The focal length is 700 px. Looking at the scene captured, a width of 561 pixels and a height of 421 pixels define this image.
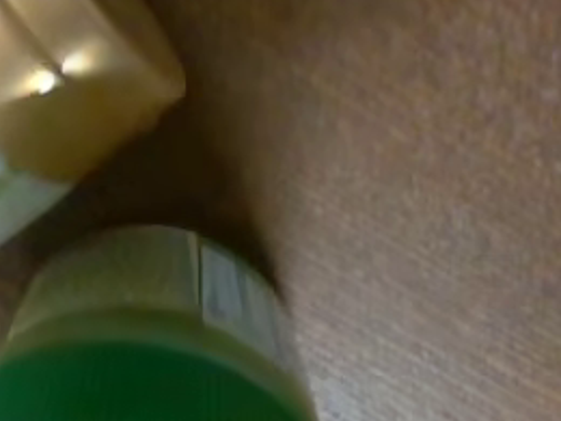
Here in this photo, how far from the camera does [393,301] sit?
0.169m

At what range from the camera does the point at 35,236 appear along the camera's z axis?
0.154 m

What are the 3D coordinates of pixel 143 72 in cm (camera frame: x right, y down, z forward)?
(-2.1, -2.1, 10.9)

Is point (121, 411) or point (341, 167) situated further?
point (341, 167)

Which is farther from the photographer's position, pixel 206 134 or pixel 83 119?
pixel 206 134

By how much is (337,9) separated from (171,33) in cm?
3.3

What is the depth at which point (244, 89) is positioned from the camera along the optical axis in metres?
0.151

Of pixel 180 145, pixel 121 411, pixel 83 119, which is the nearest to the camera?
pixel 121 411

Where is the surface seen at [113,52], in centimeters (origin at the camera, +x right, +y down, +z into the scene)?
(-2.5, -2.4, 10.4)

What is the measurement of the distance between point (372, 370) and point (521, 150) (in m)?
0.059

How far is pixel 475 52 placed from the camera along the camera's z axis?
0.156 m

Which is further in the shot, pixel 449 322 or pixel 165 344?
pixel 449 322

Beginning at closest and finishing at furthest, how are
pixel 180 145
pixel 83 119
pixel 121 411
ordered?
pixel 121 411, pixel 83 119, pixel 180 145

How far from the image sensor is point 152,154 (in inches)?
6.00

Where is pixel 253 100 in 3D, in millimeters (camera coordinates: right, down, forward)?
(-6, -23, 152)

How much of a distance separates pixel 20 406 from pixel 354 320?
0.098 m

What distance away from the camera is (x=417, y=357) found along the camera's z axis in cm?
17.3

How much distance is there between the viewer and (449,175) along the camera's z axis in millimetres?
162

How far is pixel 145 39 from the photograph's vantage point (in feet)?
0.383

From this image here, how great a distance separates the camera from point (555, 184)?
16.5 centimetres

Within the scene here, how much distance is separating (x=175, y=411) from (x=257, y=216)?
0.076 m

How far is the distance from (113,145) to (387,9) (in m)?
0.065

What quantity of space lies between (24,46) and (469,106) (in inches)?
3.76
